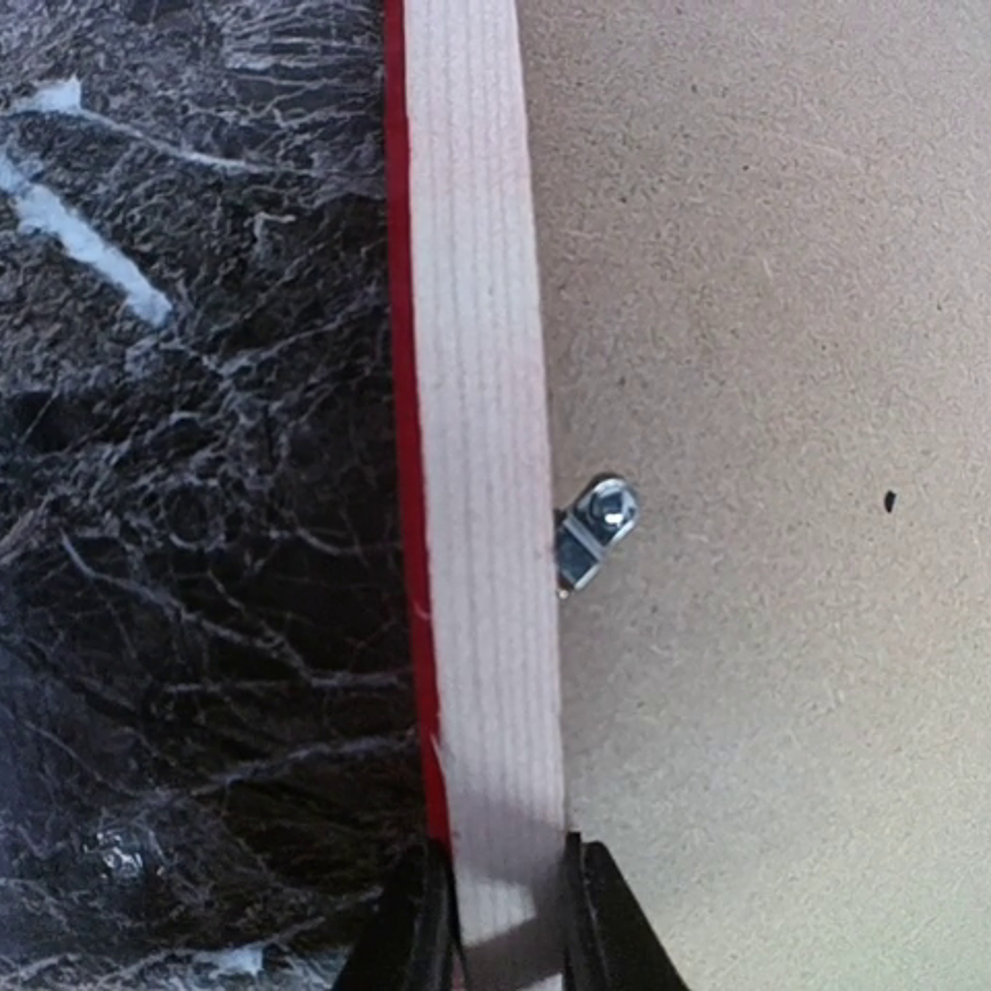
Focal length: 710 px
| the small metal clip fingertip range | 0.053 m |
